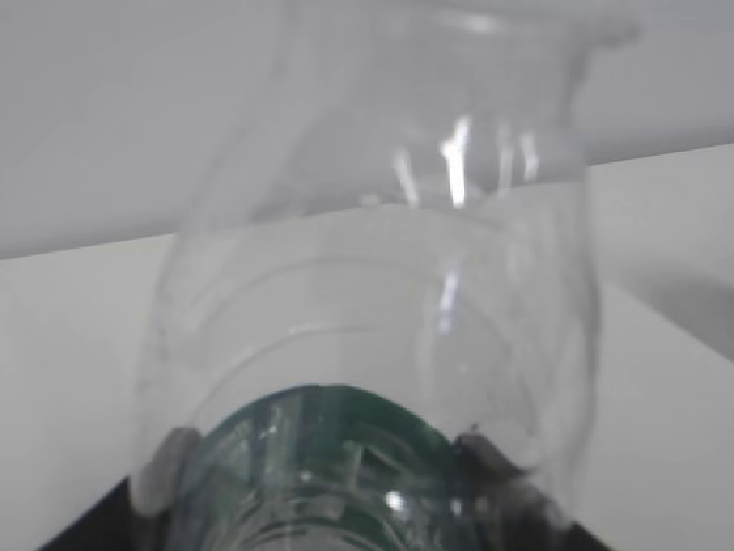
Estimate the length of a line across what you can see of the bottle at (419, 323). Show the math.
True span ~ 20.0 cm
Edges: (157, 301), (597, 338)
Span in pixels = sqrt((597 - 157)**2 + (338 - 301)**2) = 442 px
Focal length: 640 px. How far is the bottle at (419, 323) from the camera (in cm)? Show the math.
Depth = focal length * true span / span in pixels = 640 * 20.0 / 442 = 29.0 cm
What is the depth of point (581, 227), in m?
0.401
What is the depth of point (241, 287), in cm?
30.0
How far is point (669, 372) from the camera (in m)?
0.280
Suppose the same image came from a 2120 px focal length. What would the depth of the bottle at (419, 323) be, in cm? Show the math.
Depth = focal length * true span / span in pixels = 2120 * 20.0 / 442 = 95.9 cm
